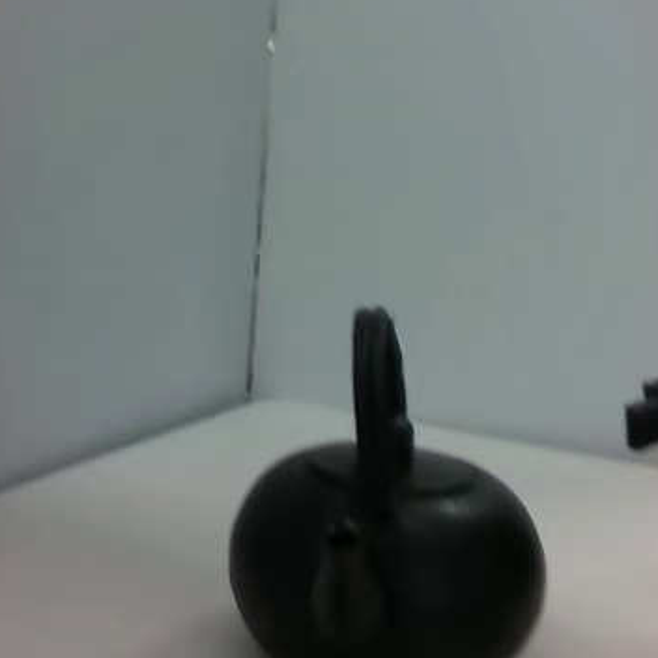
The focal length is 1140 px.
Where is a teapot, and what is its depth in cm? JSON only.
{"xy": [387, 559], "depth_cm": 42.9}
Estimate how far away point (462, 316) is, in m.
0.902
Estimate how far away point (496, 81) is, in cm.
87.3
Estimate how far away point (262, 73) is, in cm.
94.7
